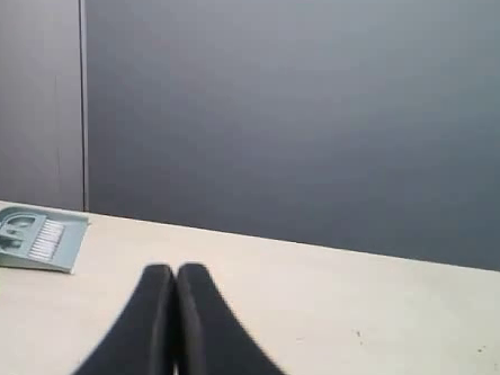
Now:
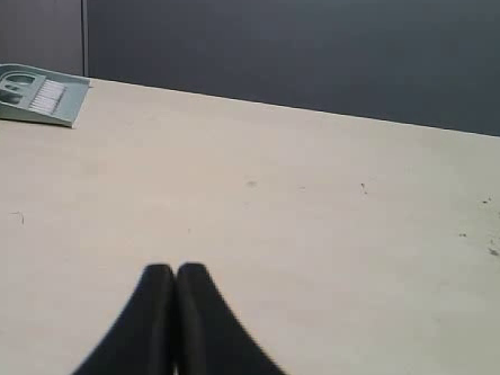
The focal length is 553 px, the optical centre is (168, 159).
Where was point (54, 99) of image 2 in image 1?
[54, 242]
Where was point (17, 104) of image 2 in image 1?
[17, 249]
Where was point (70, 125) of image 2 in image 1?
[69, 271]
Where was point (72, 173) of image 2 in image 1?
[70, 329]
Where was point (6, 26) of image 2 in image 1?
[10, 150]
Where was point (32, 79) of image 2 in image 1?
[32, 220]
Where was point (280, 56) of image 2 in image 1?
[274, 177]
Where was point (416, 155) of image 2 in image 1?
[409, 296]
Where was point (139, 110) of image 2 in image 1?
[136, 250]
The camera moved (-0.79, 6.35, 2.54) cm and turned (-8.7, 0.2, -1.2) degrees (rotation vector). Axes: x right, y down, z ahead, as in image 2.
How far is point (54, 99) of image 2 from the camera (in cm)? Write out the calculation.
In image 1: (54, 242)
Lens distortion: small
Corrected for the turn = (54, 242) rotated by (8.7, -0.2, 1.2) degrees = (52, 155)
Parallax in y = 155 - 99 = 56 px
Pixels from centre = 155 - 159 = -4 px
Depth = (focal length * move down - pixels from centre * move ahead) / parallax = (553 * 6.35 - (-4) * 2.54) / 56 = (3511.55 - (-10.16)) / 56 = 3521.71 / 56 = 62.9 cm
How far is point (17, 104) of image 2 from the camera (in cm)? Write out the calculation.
In image 1: (17, 249)
Lens distortion: small
Corrected for the turn = (17, 249) rotated by (8.7, -0.2, 1.2) degrees = (16, 161)
Parallax in y = 161 - 104 = 57 px
Pixels from centre = 161 - 159 = 2 px
Depth = (focal length * move down - pixels from centre * move ahead) / parallax = (553 * 6.35 - 2 * 2.54) / 57 = (3511.55 - 5.08) / 57 = 3506.47 / 57 = 61.5 cm
